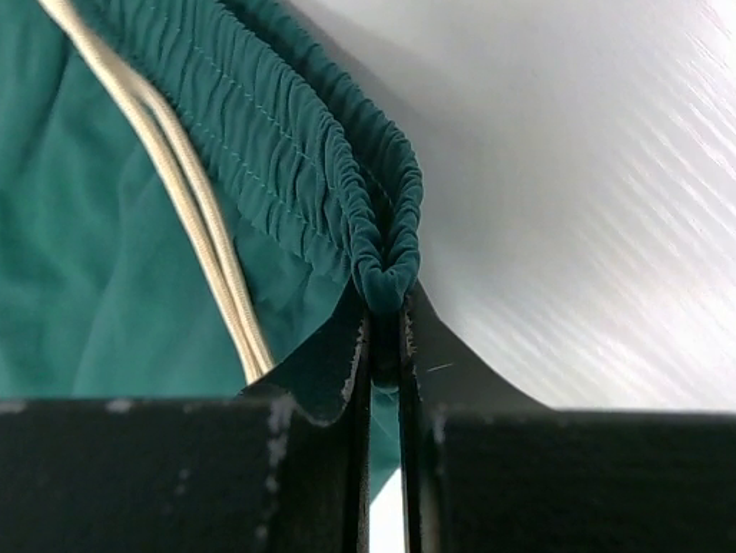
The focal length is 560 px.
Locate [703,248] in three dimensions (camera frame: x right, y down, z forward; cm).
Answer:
(10.1, -0.8, 15.7)

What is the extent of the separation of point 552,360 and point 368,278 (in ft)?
0.316

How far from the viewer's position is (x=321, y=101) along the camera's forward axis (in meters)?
0.168

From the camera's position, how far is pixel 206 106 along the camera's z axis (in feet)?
0.622

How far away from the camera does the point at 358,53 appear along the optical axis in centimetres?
18.4

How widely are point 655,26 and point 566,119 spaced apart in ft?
0.111

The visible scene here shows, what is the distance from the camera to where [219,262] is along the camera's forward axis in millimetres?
200

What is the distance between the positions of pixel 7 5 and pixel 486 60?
0.188 metres

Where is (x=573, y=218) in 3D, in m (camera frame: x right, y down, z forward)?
(0.066, -0.019, 0.171)

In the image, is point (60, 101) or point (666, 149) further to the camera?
point (60, 101)

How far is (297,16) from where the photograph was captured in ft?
0.618

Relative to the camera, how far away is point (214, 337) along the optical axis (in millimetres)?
211

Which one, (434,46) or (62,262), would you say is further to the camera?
(62,262)

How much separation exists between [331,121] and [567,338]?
4.23 inches

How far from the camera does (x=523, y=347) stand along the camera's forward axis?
0.195 m

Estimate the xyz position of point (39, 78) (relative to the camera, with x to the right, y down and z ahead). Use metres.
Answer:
(-0.131, -0.079, 0.218)

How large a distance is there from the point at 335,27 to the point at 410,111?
3.8 centimetres

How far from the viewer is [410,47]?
0.579 feet

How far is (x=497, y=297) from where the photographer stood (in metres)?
0.192

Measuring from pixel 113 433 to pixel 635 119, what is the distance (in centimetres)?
16.2
